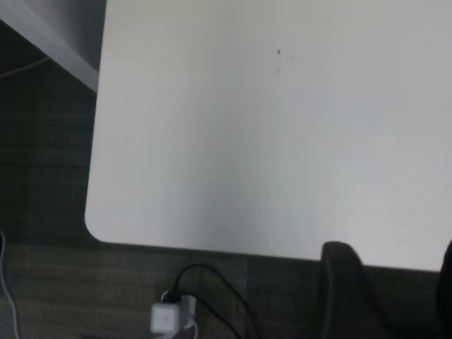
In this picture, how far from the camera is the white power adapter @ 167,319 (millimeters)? 1195 millimeters.
